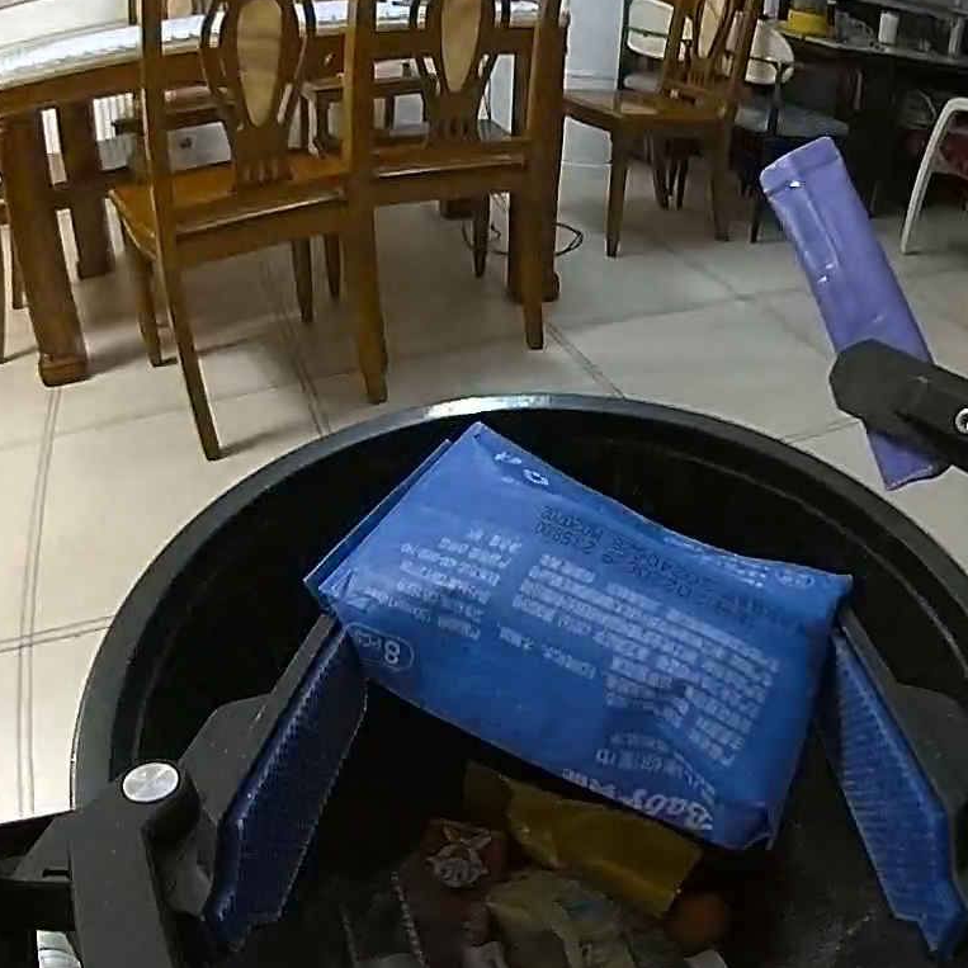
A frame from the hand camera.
Q: If the screen darkens row by row starting at the top, which of the sachet at 839,292 or the blue tissue packet at 589,621 goes dark first?
A) the blue tissue packet
B) the sachet
A: B)
Q: From the camera's view, which way should the sachet at 839,292 be slid if it is meant to get closer to the blue tissue packet at 589,621 sideways: right or left?
A) right
B) left
A: B)
Q: Poking the sachet at 839,292 so it drifts toward the blue tissue packet at 589,621: right or left side, as the camera sees it?
A) left
B) right
A: B)
Q: If you set aside whichever of the blue tissue packet at 589,621 and the sachet at 839,292 is farther from the camera, is the sachet at 839,292 what remains?
A) yes
B) no
A: B)
Q: Seen through the back of a slide of this image, which side holds the open black trash bin at 171,598, right or left?
A) left
B) right
A: B)
Q: Which statement about distance from the camera is true: the blue tissue packet at 589,621 is nearer or the sachet at 839,292 is nearer?
A) the sachet is nearer
B) the blue tissue packet is nearer
A: B)
